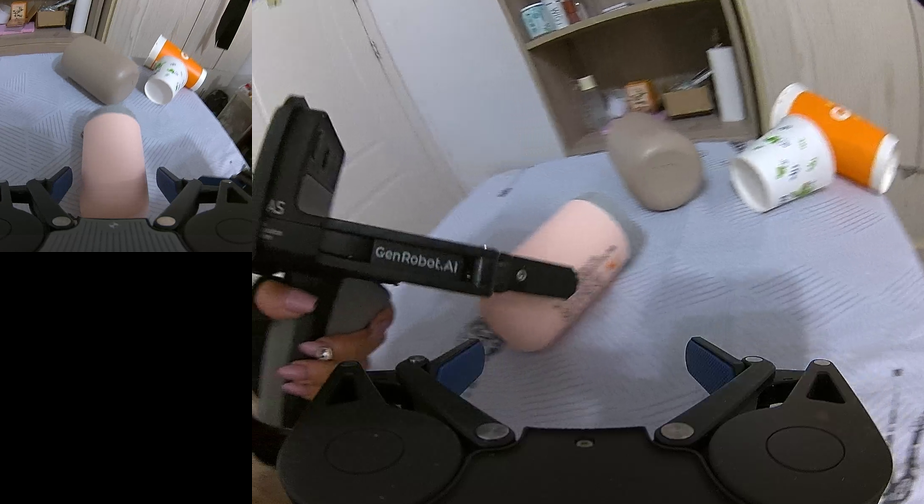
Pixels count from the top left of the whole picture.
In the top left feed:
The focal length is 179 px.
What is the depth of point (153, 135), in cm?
25.5
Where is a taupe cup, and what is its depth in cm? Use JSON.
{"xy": [98, 68], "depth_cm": 22.9}
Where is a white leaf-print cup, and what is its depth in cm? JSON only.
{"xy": [167, 78], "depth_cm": 27.5}
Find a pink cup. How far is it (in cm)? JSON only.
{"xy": [113, 162], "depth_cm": 14.3}
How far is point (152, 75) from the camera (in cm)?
28.8
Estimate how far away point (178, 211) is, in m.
0.063
